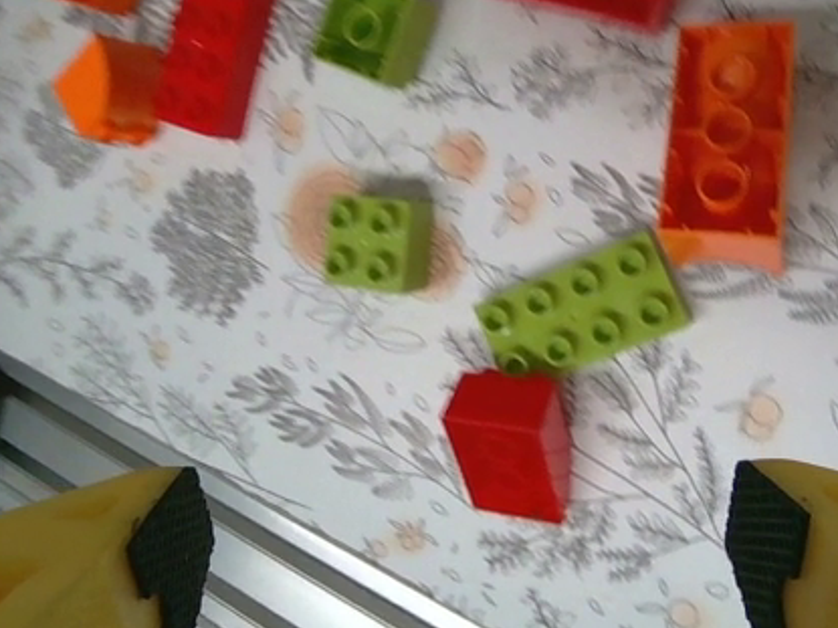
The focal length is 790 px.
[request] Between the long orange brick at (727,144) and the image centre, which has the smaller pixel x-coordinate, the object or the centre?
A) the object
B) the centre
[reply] B
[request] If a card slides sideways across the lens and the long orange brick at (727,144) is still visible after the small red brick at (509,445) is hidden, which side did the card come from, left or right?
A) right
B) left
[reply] B
